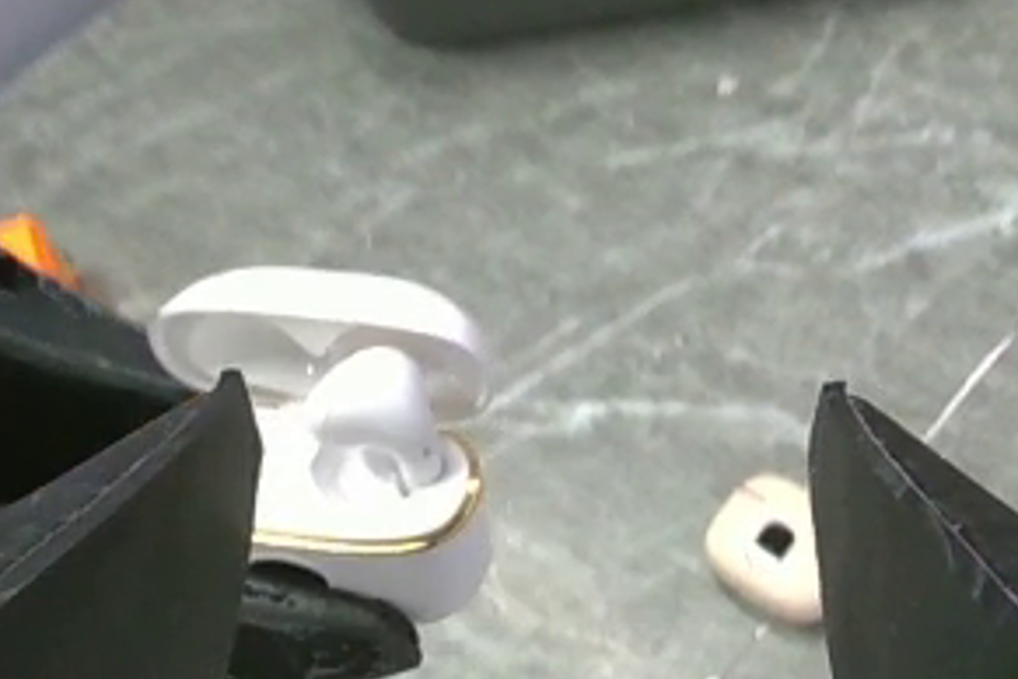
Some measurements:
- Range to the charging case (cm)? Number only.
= 19.5
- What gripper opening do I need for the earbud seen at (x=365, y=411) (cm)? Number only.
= 1.7
